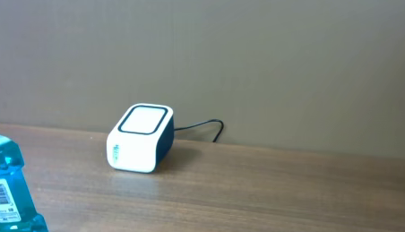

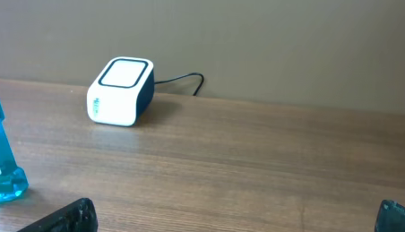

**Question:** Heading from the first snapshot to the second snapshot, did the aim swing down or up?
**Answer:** down

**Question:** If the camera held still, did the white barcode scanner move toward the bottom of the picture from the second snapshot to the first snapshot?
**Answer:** yes

